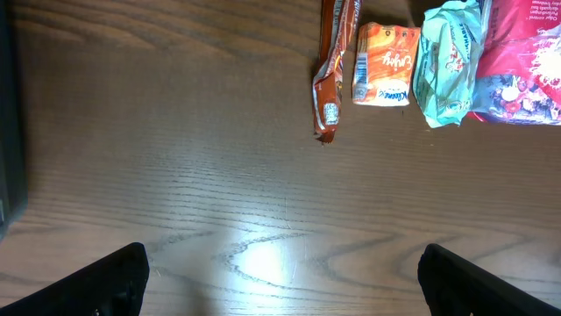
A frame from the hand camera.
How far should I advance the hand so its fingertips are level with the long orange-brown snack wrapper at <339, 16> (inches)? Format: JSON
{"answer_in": 8.1}
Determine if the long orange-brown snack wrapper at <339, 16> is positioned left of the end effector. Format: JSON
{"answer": false}
